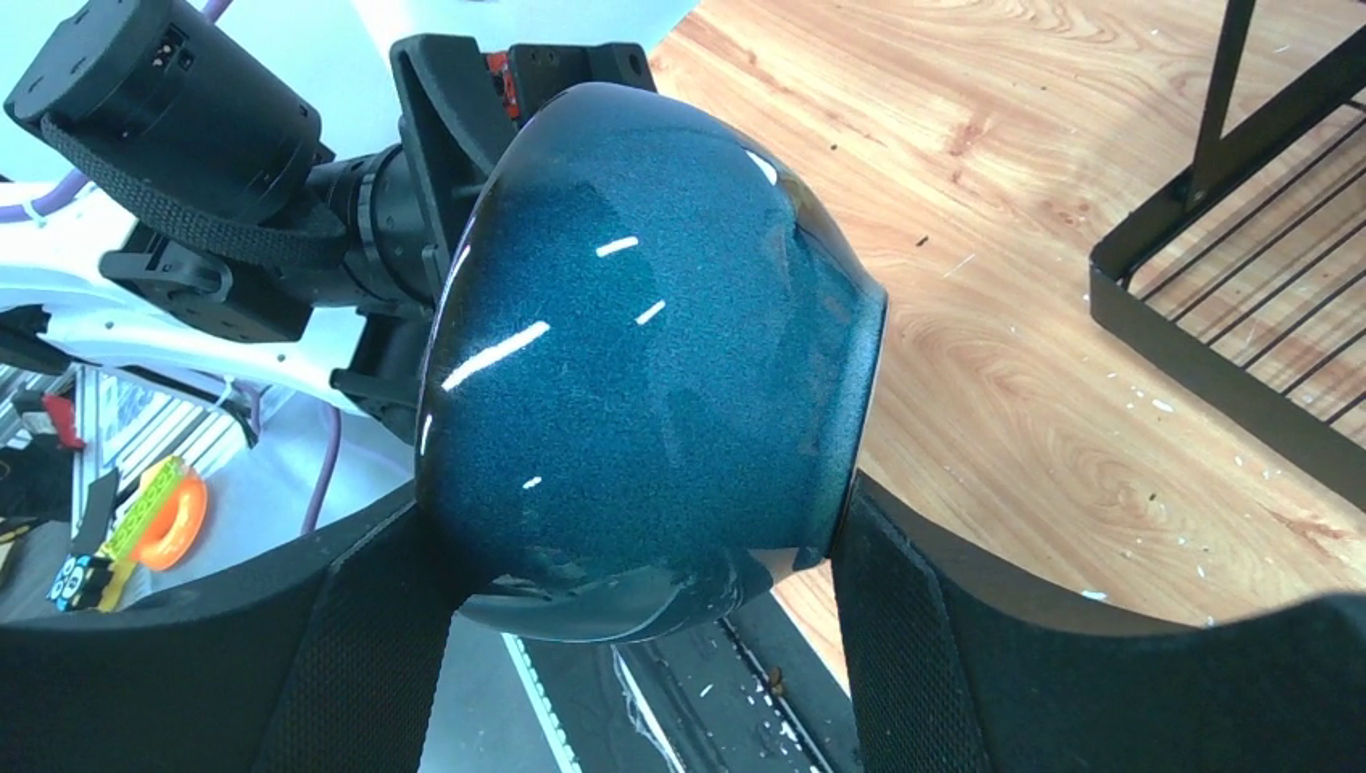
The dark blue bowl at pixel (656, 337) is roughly 7.2 centimetres across.
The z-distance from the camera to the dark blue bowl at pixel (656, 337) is 10.5 centimetres.
